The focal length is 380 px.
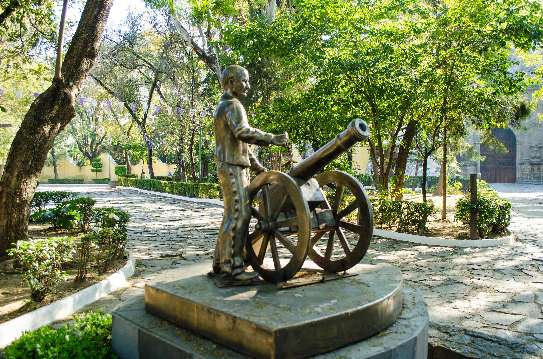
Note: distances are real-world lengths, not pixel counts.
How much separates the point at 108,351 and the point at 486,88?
402 inches

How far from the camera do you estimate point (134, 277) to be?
5660 millimetres

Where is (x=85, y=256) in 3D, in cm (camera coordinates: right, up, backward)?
(-260, -108, -535)

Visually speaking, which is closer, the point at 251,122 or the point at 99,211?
the point at 99,211

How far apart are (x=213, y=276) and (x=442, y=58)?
9.06 m

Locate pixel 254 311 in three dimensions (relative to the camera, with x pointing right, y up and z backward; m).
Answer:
(-0.12, -0.90, -2.61)

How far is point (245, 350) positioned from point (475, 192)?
7.40 metres

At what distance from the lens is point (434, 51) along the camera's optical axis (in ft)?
35.0

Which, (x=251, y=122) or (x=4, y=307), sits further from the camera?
(x=251, y=122)

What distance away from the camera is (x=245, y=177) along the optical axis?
11.6 feet

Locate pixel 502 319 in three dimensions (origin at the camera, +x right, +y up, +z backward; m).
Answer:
(2.42, -1.48, -4.02)

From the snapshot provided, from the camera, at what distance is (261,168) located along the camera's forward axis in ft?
12.2

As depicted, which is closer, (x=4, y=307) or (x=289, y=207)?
(x=289, y=207)

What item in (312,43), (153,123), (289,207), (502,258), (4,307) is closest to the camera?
(289,207)

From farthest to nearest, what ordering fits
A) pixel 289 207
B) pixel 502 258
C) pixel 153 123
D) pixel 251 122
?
pixel 153 123 → pixel 251 122 → pixel 502 258 → pixel 289 207

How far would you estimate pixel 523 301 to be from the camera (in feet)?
15.1

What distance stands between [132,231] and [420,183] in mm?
26932

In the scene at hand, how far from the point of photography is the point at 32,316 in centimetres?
385

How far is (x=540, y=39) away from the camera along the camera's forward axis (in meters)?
8.32

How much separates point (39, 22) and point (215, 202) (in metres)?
9.47

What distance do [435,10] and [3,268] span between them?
10745mm

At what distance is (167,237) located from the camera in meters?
8.59

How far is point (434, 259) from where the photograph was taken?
22.2 feet
